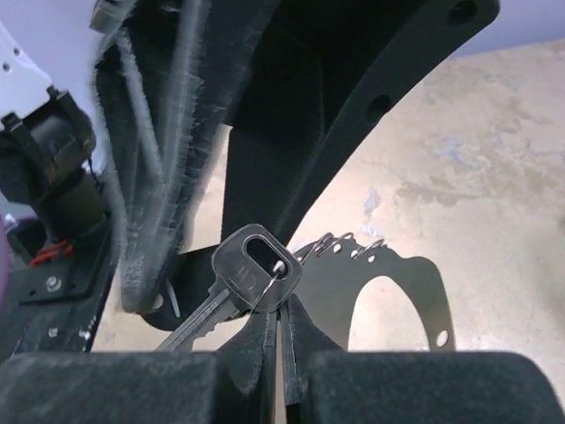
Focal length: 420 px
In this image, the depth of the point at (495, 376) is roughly 3.3 centimetres.
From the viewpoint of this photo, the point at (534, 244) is 34.8 centimetres away.
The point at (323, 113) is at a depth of 12.4 centimetres.
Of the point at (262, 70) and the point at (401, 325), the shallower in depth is the point at (262, 70).
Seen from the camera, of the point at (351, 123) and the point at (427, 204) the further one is the point at (427, 204).
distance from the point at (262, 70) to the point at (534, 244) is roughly 30.9 centimetres
